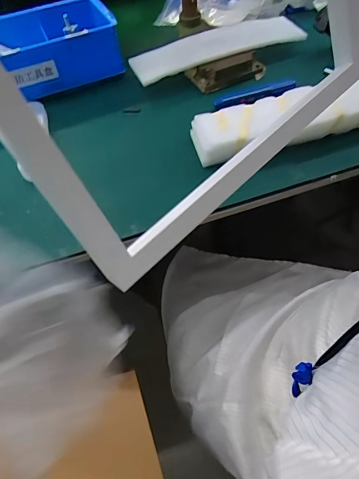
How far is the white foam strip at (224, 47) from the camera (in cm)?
66.6
